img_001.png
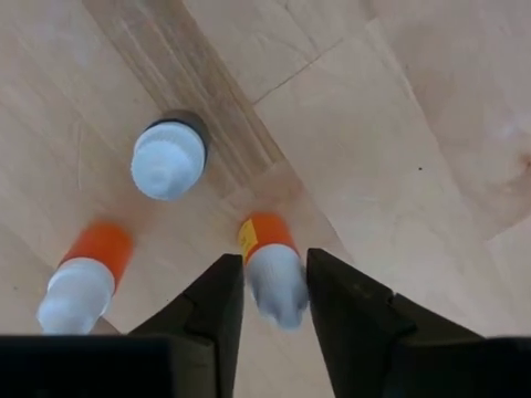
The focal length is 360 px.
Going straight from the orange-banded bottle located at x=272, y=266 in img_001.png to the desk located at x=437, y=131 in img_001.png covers 76 mm.
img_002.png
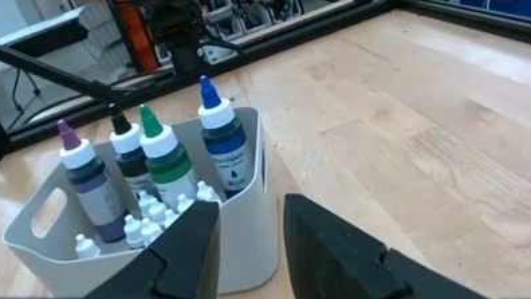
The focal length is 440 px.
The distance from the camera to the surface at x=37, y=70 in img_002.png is 672 mm.
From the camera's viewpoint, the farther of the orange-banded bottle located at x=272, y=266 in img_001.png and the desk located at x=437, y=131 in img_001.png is the desk.
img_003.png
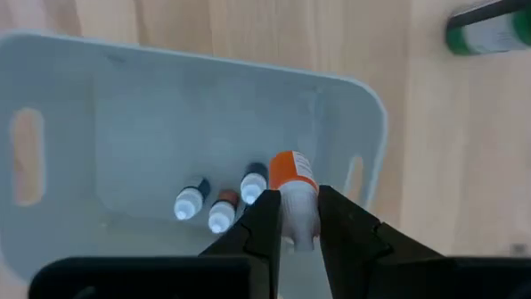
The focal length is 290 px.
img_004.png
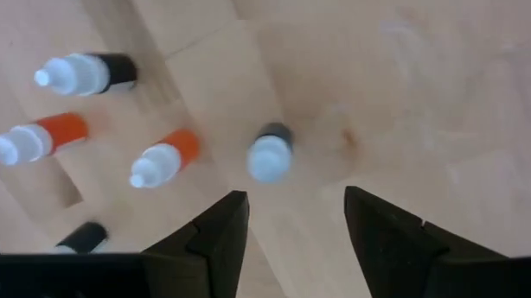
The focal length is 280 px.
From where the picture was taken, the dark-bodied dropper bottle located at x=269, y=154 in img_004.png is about 111 mm away.
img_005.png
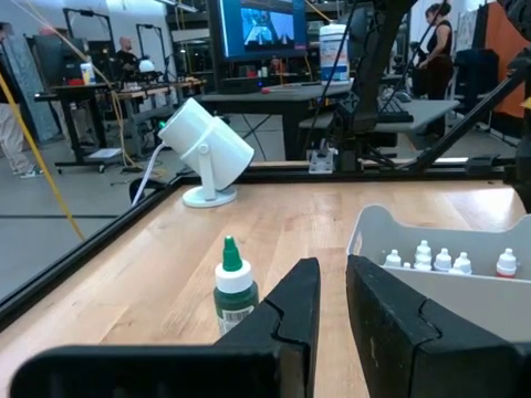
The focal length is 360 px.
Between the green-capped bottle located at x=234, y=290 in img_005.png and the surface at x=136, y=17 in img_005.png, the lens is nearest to the green-capped bottle located at x=234, y=290 in img_005.png.
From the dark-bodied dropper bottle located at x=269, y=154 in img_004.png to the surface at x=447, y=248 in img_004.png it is 67 mm.
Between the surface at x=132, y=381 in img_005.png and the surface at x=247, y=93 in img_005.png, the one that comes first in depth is the surface at x=132, y=381 in img_005.png.
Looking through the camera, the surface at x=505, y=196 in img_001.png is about 142 mm away.
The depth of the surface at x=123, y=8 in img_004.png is 139 mm.
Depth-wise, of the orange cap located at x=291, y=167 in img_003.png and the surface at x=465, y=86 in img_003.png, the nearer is the orange cap located at x=291, y=167 in img_003.png.
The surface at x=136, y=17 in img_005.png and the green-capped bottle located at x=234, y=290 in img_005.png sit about 3903 mm from each other.
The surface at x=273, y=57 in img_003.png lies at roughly 210 mm from the camera.
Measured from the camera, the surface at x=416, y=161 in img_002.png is 376 mm away.
